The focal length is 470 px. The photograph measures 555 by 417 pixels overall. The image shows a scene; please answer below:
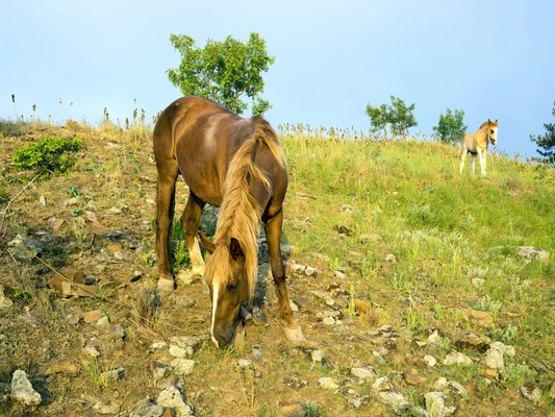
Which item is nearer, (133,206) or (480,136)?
(133,206)

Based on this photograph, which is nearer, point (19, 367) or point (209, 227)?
point (19, 367)

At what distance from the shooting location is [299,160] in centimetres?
1347

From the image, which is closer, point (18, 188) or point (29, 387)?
point (29, 387)

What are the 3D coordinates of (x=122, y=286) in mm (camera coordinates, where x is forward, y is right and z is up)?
(5495, -1813, -907)

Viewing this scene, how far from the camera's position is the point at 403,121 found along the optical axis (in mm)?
48212

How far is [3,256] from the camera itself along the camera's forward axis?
222 inches

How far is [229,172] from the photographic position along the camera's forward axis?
4350 mm

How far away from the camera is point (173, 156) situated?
628cm

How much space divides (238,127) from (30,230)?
3572 mm

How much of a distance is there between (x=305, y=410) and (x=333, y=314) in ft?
6.25

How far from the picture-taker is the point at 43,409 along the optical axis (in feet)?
11.8

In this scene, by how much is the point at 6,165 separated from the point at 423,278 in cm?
811

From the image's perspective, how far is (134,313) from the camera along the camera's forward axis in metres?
4.89

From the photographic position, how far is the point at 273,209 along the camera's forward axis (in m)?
4.76

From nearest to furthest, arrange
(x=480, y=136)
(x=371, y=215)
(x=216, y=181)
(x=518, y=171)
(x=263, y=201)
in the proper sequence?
(x=263, y=201), (x=216, y=181), (x=371, y=215), (x=480, y=136), (x=518, y=171)

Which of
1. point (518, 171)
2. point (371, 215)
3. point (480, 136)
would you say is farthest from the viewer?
point (518, 171)

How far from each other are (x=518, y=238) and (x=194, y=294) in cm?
747

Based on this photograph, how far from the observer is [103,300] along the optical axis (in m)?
5.18

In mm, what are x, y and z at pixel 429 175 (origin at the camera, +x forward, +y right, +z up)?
(13939, 4594, 992)

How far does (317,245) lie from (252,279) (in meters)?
3.84

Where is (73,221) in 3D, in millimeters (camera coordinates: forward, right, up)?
(7038, -3045, -194)

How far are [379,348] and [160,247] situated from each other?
2.97 m
